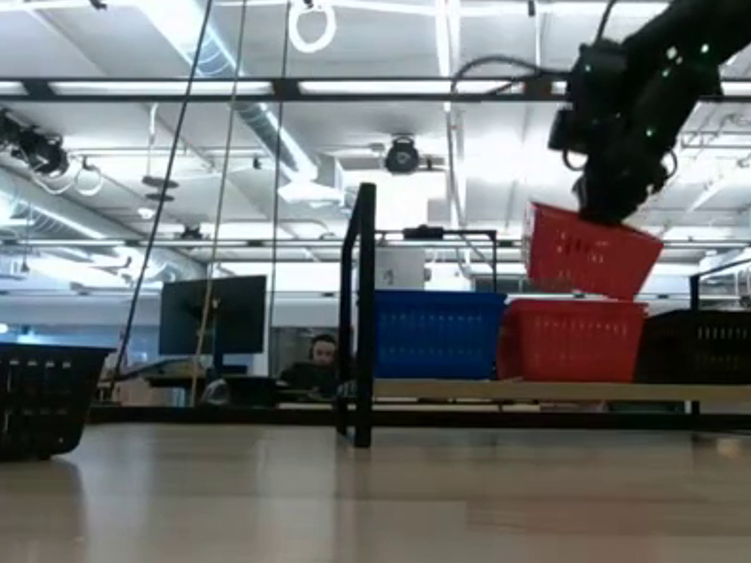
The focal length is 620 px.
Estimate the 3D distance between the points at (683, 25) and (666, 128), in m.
0.090
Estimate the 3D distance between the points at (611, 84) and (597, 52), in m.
0.044
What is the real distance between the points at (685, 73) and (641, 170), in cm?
13.5
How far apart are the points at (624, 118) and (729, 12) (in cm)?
12.3
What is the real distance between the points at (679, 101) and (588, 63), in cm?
10.9
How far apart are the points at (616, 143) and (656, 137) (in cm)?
8.9
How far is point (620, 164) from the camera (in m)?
0.524
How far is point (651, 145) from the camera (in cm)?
58.9
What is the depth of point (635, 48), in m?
0.614
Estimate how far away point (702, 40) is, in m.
0.577
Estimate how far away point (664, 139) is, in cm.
59.1
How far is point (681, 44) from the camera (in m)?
0.592
